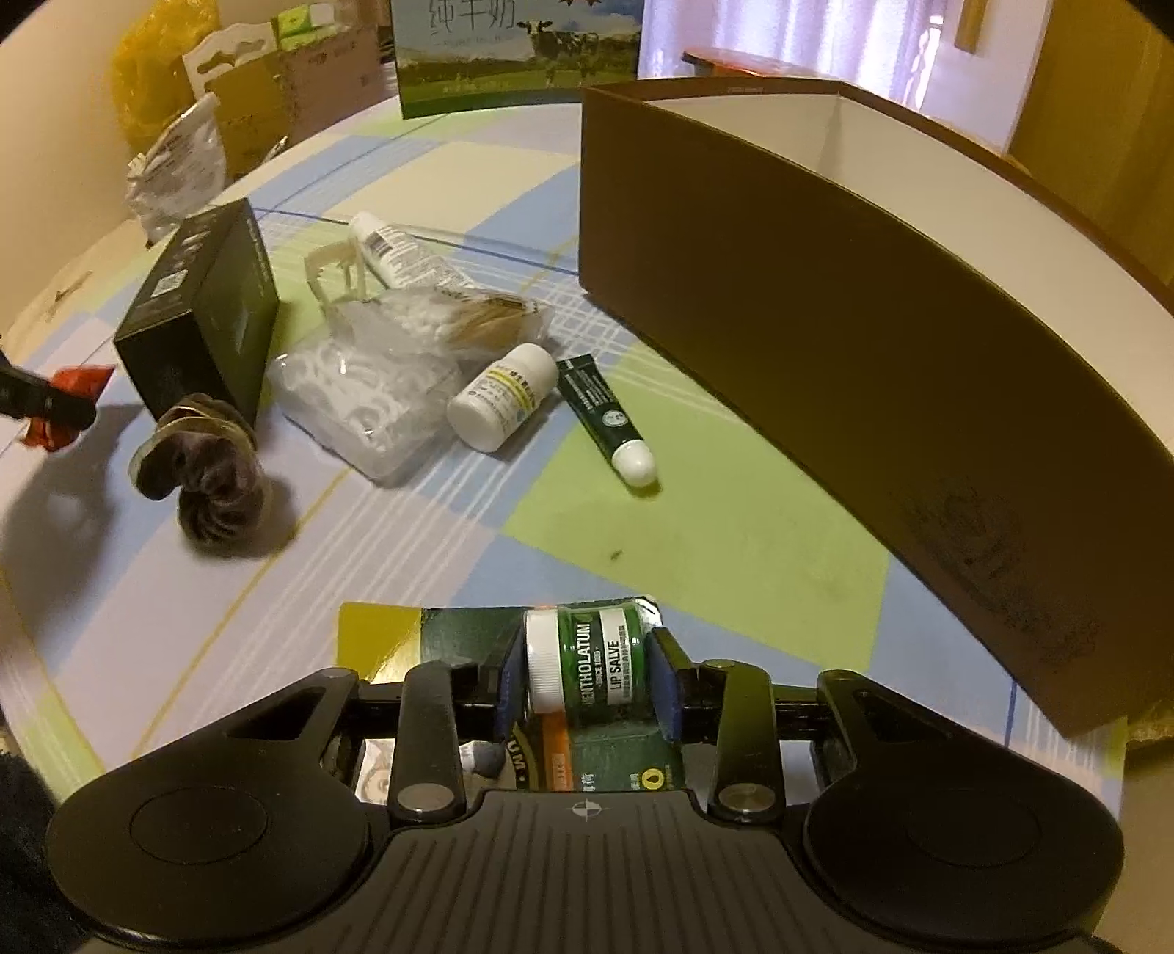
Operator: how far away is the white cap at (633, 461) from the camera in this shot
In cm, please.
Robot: approximately 20.5 centimetres
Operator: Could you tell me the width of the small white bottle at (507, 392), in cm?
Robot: approximately 2.6 centimetres
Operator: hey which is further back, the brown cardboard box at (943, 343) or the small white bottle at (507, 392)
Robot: the small white bottle
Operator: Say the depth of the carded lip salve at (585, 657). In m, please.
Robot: approximately 0.128 metres
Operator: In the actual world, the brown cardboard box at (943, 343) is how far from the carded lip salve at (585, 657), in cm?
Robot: approximately 13.8 centimetres
